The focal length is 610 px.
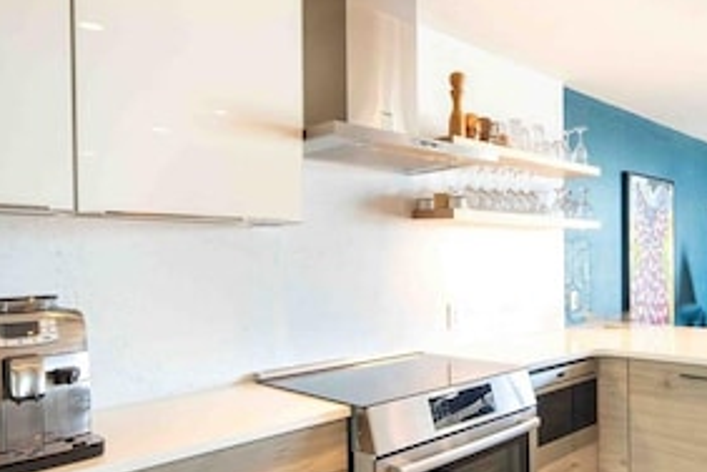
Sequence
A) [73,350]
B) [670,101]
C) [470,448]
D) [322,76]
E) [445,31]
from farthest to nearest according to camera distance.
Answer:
[670,101] → [445,31] → [322,76] → [470,448] → [73,350]

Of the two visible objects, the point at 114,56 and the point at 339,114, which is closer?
the point at 114,56

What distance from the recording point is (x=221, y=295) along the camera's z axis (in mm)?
2196

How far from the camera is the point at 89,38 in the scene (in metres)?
1.64

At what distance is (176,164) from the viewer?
1.76 metres

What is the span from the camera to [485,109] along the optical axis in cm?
305

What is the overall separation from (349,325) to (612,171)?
2324 millimetres

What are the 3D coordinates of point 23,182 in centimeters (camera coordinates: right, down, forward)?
(-70, -11, 155)

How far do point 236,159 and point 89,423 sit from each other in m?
0.78

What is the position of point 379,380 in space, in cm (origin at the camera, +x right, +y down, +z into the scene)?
(11, 49, 208)

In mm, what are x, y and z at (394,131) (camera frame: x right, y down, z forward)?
(166, -352, 2125)

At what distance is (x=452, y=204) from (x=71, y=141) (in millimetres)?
1412

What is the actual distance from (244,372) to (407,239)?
0.91 meters

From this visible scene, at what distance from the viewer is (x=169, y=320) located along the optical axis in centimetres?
209

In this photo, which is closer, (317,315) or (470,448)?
(470,448)

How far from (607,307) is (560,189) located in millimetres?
1078

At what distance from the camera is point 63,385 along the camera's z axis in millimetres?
1451

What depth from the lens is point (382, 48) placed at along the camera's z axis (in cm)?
221

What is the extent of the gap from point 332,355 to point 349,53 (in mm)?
1131

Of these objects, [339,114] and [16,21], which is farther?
[339,114]

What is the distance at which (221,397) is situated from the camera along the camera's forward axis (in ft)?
6.57

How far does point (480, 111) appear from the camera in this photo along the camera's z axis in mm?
3027

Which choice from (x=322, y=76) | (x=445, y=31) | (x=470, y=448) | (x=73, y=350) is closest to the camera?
(x=73, y=350)
